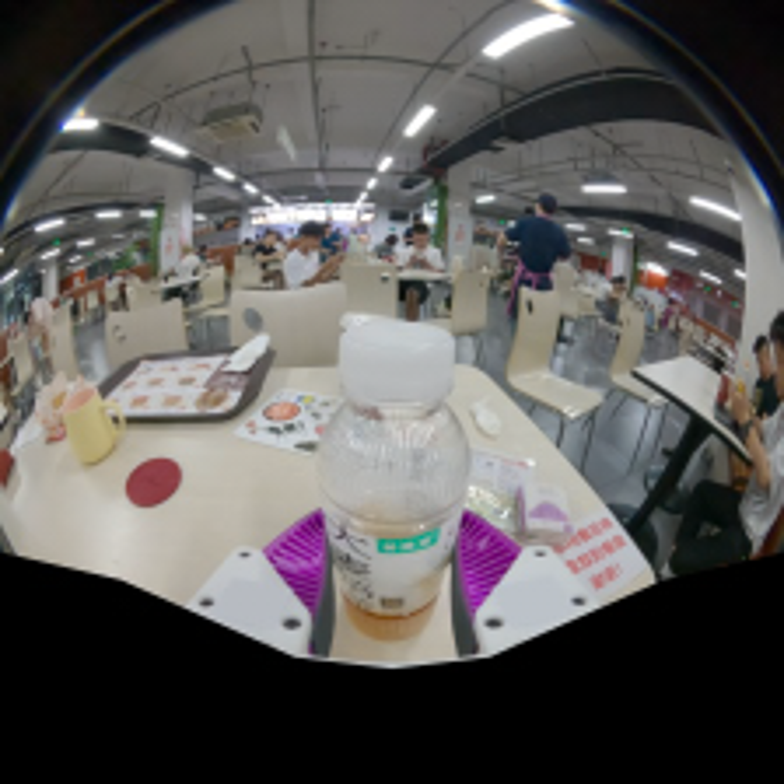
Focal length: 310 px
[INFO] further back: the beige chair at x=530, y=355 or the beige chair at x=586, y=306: The beige chair at x=586, y=306
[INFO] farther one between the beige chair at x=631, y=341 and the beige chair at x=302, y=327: The beige chair at x=631, y=341
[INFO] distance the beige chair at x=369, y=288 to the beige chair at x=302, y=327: 99.9 centimetres
